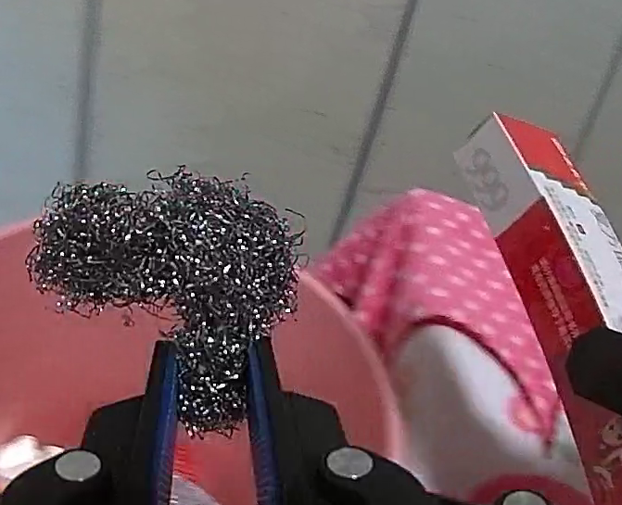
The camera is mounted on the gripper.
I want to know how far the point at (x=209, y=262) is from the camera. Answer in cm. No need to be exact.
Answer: Depth: 12 cm.
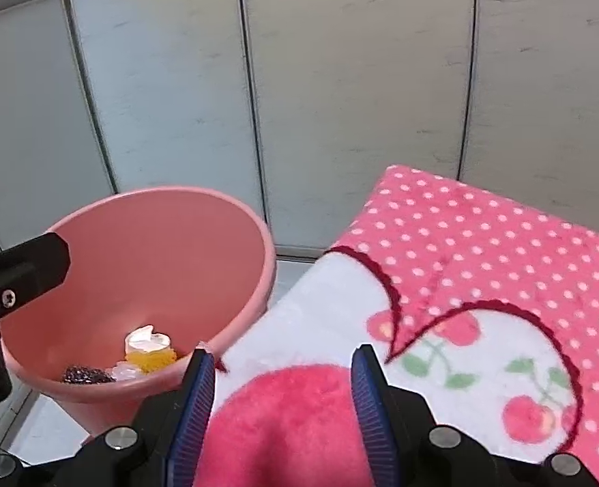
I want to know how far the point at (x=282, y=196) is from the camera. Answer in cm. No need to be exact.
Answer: Depth: 88 cm.
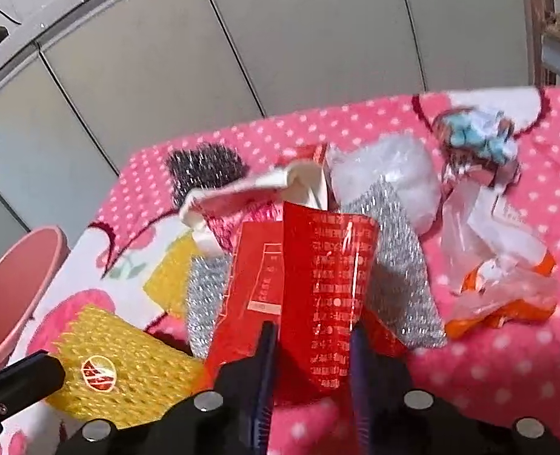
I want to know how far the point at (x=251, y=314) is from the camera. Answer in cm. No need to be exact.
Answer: Depth: 15 cm.
